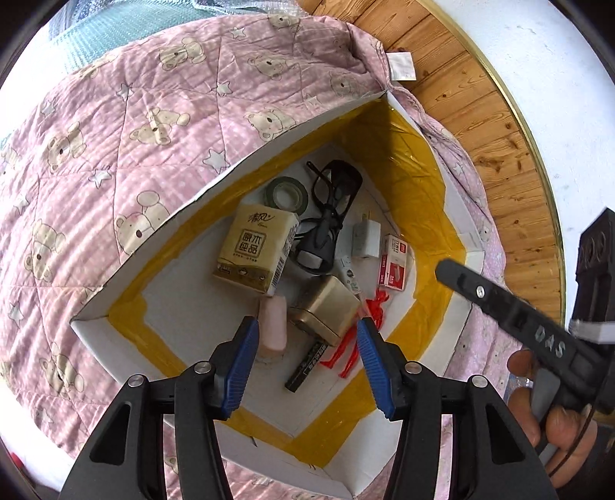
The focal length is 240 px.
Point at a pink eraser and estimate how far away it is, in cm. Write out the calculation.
Pixel: (274, 327)
Opposite edges: (272, 296), (272, 355)
Apparent size = 355 - 296 = 59 px
Real size: about 5.1 cm
Distance from the camera = focal length * real size / apparent size = 240 * 5.1 / 59 = 20.7 cm
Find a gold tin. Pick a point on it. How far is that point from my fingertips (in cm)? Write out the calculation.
Where the fingertips would meet: pixel (306, 322), depth: about 13.1 cm
Gold tin: pixel (327, 308), depth: about 20.7 cm
Forward = object depth - fingertip depth = 20.7 - 13.1 = 7.6 cm
Right of the fingertips: about 1.8 cm
Down from the fingertips: about 0.8 cm
Distance = sqrt(forward^2 + right^2 + down^2) = sqrt(7.6^2 + 1.8^2 + 0.8^2) = 7.9 cm
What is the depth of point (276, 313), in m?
0.20
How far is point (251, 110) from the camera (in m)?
0.24
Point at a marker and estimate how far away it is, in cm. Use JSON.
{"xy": [308, 365], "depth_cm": 22.5}
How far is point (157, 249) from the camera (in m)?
0.12
